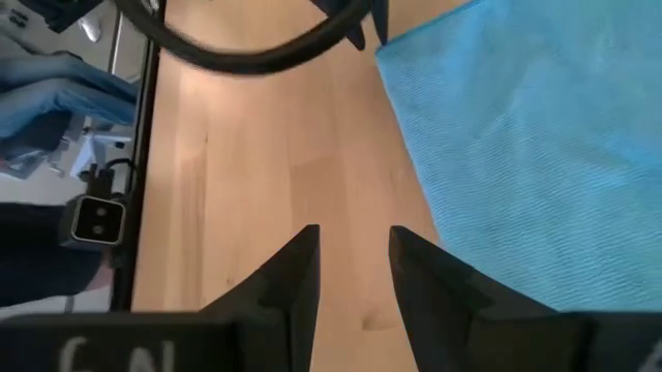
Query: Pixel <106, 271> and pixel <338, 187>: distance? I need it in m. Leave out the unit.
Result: 0.270
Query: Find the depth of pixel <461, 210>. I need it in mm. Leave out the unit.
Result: 210
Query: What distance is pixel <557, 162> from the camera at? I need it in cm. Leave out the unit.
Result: 19.3
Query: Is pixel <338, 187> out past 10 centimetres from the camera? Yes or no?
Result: yes
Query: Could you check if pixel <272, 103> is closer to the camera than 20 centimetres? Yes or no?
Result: no
